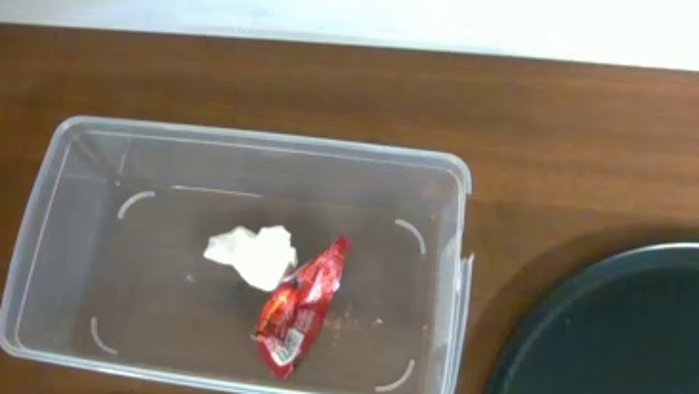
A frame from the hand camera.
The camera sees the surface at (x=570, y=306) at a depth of 0.51m.
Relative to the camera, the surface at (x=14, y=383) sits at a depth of 0.50m.
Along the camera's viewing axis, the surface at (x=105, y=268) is 0.53m out.
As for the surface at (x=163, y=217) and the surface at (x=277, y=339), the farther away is the surface at (x=163, y=217).
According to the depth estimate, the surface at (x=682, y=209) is 0.54m from the camera.
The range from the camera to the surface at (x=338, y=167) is 0.49m.
